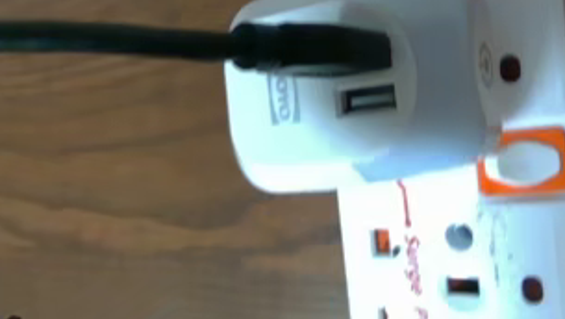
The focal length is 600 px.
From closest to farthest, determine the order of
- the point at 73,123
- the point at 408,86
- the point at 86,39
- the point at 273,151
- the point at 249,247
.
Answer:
1. the point at 86,39
2. the point at 408,86
3. the point at 273,151
4. the point at 249,247
5. the point at 73,123

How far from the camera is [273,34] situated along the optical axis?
102mm

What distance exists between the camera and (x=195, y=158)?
0.24m

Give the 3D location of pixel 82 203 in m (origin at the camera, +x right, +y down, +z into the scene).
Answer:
(-0.094, 0.020, 0.286)

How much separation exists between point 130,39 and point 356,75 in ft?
0.18

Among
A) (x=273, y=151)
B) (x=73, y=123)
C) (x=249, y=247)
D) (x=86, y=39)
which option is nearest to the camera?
(x=86, y=39)

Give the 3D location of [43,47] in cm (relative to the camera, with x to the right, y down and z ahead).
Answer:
(-3.5, -1.7, 8.9)

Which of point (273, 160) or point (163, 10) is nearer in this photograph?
point (273, 160)

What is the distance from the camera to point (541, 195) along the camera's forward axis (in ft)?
0.48

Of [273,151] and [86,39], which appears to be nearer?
[86,39]

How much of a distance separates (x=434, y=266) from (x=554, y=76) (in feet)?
0.19

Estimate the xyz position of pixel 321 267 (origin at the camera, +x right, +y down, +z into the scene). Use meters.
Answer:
(0.014, 0.038, 0.212)

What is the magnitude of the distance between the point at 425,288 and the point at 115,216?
15.7cm

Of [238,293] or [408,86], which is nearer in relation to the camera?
[408,86]

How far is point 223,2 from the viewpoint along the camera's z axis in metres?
0.22

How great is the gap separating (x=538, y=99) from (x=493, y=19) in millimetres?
22

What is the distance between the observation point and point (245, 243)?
230 millimetres

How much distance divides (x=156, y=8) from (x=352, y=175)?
0.14 m

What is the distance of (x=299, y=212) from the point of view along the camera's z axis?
214mm

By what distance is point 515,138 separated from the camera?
0.15m

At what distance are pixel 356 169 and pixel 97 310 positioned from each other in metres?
0.19

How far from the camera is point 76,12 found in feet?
0.90

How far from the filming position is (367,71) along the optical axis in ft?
0.41
